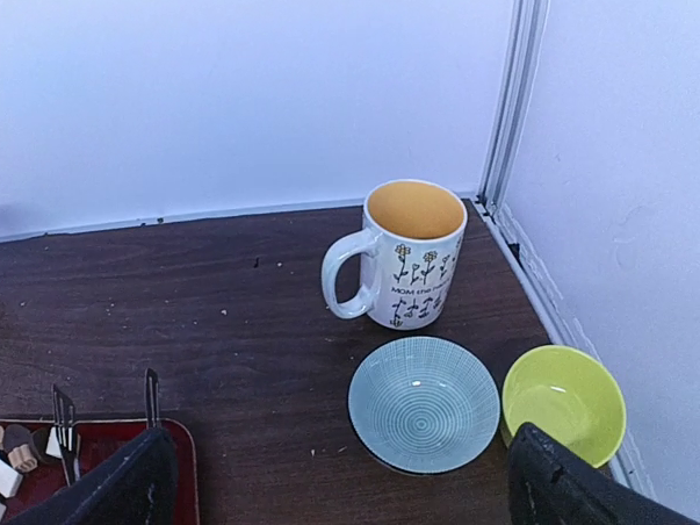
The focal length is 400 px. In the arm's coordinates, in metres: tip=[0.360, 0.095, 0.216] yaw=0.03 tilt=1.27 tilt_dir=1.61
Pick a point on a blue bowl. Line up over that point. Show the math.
Blue bowl: at (425, 402)
Spot straight below the gripper: below the image
Gap right in the image ≈ 0.066 m
Gap up in the image ≈ 0.106 m
Image right, in the arm's axes = (cos(yaw), sin(yaw)) = (cos(0.03), sin(0.03)) = (1.000, 0.030)
Image up, in the arm's axes = (-sin(yaw), cos(yaw)) = (-0.030, 1.000)
Move = gap right · image right + gap up · image up = 0.066 · (1.000, 0.030) + 0.106 · (-0.030, 1.000) = (0.063, 0.108) m
New position = tip + move = (0.360, 0.095) + (0.063, 0.108) = (0.423, 0.203) m
Length of the move = √(0.063² + 0.108²) = 0.125 m
Lined up before the move (within 0.02 m)? 0.125 ≥ 0.02, so no
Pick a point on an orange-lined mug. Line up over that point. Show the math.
Orange-lined mug: at (415, 253)
Spot straight below the gripper: below the image
Gap right in the image ≈ 0.058 m
Gap up in the image ≈ 0.185 m
Image right, in the arm's axes = (cos(yaw), sin(yaw)) = (cos(0.03), sin(0.03)) = (1.000, 0.030)
Image up, in the arm's axes = (-sin(yaw), cos(yaw)) = (-0.030, 1.000)
Move = gap right · image right + gap up · image up = 0.058 · (1.000, 0.030) + 0.185 · (-0.030, 1.000) = (0.052, 0.187) m
New position = tip + move = (0.360, 0.095) + (0.052, 0.187) = (0.412, 0.282) m
Length of the move = √(0.052² + 0.187²) = 0.194 m
Lined up before the move (within 0.02 m)? 0.194 ≥ 0.02, so no
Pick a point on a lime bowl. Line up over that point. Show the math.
Lime bowl: at (563, 397)
Spot straight below the gripper: below the image
Gap right in the image ≈ 0.195 m
Gap up in the image ≈ 0.095 m
Image right, in the arm's axes = (cos(yaw), sin(yaw)) = (cos(0.03), sin(0.03)) = (1.000, 0.030)
Image up, in the arm's axes = (-sin(yaw), cos(yaw)) = (-0.030, 1.000)
Move = gap right · image right + gap up · image up = 0.195 · (1.000, 0.030) + 0.095 · (-0.030, 1.000) = (0.192, 0.101) m
New position = tip + move = (0.360, 0.095) + (0.192, 0.101) = (0.552, 0.196) m
Length of the move = √(0.192² + 0.101²) = 0.217 m
Lined up before the move (within 0.02 m)? 0.217 ≥ 0.02, so no
